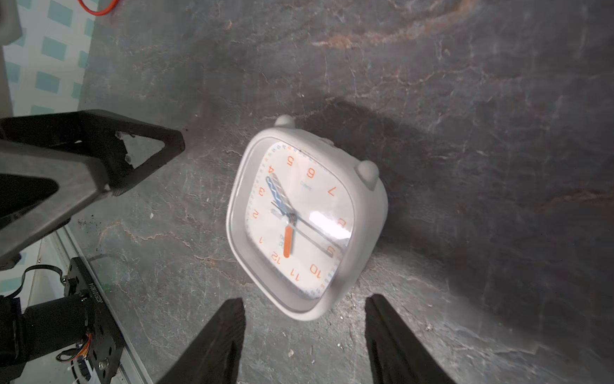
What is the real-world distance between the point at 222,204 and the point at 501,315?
8.21 inches

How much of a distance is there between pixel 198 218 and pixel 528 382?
0.836 feet

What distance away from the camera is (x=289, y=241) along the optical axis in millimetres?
138

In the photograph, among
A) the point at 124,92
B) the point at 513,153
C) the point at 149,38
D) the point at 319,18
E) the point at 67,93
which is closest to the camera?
the point at 513,153

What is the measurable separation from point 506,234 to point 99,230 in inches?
19.36

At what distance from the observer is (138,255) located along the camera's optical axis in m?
0.301

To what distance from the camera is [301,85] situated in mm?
180

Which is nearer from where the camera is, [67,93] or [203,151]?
[203,151]

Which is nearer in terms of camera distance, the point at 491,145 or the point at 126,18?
the point at 491,145

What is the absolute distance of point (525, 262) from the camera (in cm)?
11.4

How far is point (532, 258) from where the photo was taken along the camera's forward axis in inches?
4.42

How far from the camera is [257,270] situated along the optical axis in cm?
14.9

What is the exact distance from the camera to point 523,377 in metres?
0.114

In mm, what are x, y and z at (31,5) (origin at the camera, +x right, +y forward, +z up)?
(-473, 385, 298)

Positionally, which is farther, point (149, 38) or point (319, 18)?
point (149, 38)

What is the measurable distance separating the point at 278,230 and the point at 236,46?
176mm

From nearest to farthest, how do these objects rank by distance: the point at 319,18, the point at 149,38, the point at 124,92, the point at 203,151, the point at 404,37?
the point at 404,37 → the point at 319,18 → the point at 203,151 → the point at 149,38 → the point at 124,92

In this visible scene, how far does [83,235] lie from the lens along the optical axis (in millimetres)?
400

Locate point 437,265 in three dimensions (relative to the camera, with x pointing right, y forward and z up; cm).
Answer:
(7.2, 13.2, -3.7)

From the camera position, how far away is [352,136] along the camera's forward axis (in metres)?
0.158

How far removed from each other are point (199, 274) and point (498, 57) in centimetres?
27.5

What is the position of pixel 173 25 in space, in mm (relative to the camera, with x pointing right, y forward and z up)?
(-161, 276, 188)

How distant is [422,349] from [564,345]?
9.3 centimetres
